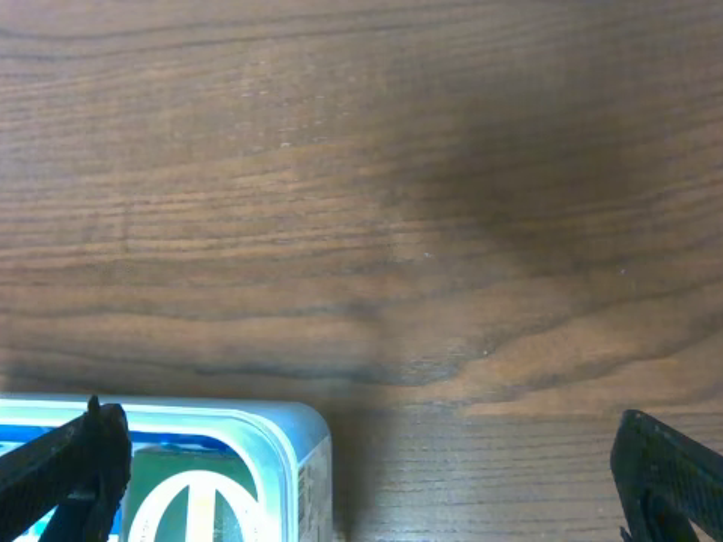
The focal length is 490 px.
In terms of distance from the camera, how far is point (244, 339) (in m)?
0.24

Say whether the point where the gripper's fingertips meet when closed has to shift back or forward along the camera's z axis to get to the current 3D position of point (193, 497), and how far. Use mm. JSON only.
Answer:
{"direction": "forward", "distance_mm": 83}

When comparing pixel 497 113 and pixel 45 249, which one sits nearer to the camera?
pixel 497 113

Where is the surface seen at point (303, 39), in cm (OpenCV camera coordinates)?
(-3.1, -12.3, 25.9)

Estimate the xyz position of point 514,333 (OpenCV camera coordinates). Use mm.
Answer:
(69, 28, 219)

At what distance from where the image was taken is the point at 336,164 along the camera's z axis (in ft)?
0.81

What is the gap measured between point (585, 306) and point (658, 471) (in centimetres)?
14.5

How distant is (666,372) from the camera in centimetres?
20.6

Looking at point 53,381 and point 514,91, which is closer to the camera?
point 514,91

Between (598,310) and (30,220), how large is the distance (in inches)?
11.79

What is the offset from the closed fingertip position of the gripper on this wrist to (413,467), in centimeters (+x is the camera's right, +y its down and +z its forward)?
(2.2, 5.4, 12.4)

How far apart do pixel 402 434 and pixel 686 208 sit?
16.2 cm

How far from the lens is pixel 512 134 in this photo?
0.762 feet

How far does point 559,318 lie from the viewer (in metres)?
0.22

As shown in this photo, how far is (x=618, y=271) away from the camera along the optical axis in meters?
0.21

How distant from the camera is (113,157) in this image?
27.0 centimetres

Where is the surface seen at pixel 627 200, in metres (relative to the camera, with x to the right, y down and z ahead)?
(0.121, -0.032, 0.219)

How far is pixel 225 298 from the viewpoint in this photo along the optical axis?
24.7cm

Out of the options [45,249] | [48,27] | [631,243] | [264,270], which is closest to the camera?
[631,243]

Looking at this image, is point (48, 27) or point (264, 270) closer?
point (264, 270)

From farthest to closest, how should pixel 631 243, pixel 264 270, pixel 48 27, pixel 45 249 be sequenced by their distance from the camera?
pixel 48 27, pixel 45 249, pixel 264 270, pixel 631 243

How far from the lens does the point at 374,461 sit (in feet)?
0.73

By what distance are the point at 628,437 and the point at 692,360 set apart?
14.6 centimetres

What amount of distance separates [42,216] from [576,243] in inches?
11.04

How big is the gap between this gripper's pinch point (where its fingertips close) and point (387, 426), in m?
0.13

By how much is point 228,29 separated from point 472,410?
0.24 meters

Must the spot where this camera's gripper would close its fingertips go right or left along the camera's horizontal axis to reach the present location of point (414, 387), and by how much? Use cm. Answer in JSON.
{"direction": "right", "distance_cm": 2.3}
